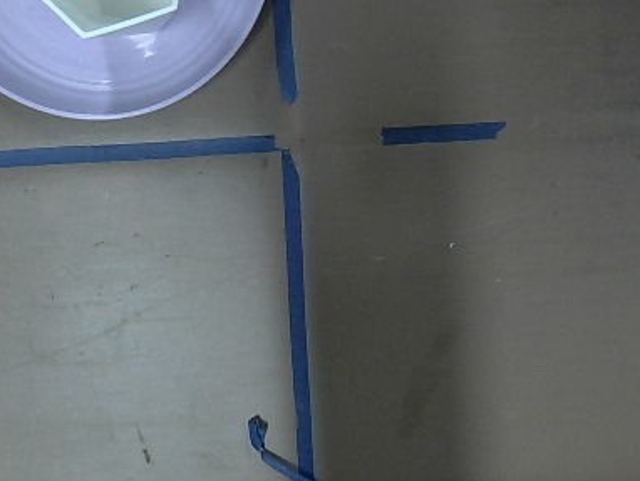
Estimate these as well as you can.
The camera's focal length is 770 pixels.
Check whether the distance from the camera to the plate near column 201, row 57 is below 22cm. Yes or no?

No

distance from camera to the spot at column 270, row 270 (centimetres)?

47.9cm

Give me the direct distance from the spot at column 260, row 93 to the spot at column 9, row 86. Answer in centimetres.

14.3cm

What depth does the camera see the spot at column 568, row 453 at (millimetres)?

513mm

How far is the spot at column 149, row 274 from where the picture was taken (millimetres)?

475mm

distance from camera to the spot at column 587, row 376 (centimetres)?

50.4cm

